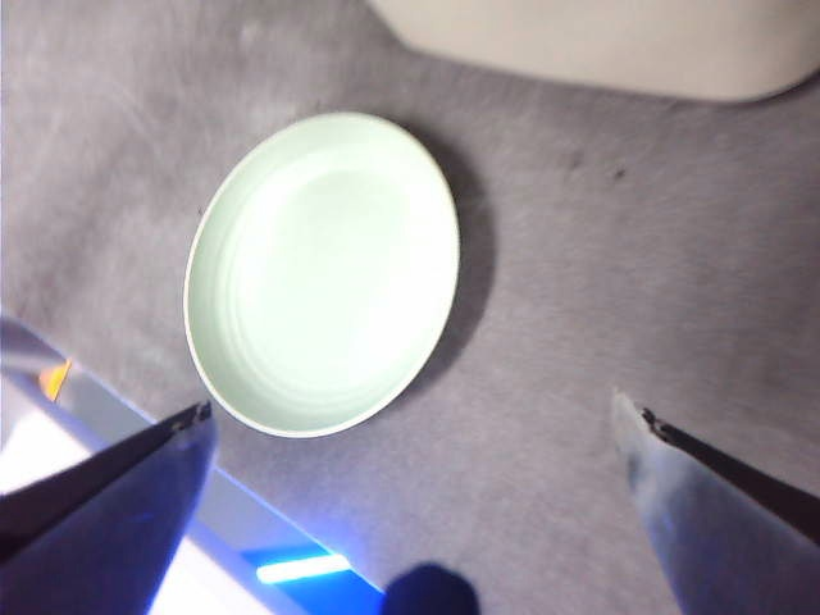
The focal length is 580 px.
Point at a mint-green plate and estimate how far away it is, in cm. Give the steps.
Position in the image: (323, 263)
Endpoints: (251, 426), (392, 124)
Span in pixels = √((392 - 251)² + (426 - 124)²) = 333 px
Actual span ≈ 19.5 cm
Depth = focal length × actual span / span in pixels = 580 × 19.5 / 333 = 34.0 cm
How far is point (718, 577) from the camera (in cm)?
9.2
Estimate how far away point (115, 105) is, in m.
0.50
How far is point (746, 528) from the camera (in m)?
0.09
